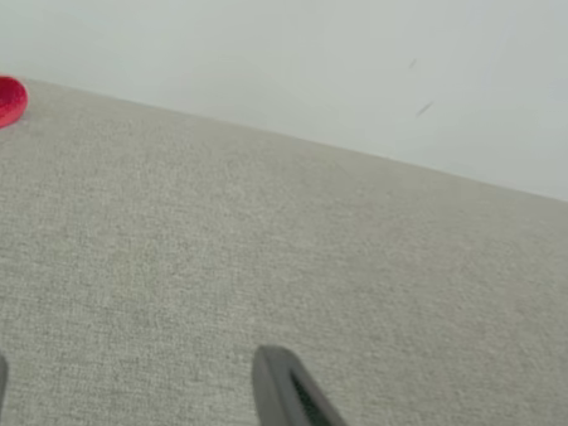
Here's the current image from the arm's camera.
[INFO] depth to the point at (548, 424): 9.8 inches.
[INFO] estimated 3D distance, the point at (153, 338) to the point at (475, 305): 6.3 inches.
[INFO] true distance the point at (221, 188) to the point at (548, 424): 6.9 inches.
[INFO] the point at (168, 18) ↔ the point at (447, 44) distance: 10.3 inches.
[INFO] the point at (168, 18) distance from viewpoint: 23.3 inches.
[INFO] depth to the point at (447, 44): 26.1 inches.
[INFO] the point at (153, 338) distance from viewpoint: 8.2 inches.
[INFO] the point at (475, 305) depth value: 12.0 inches.
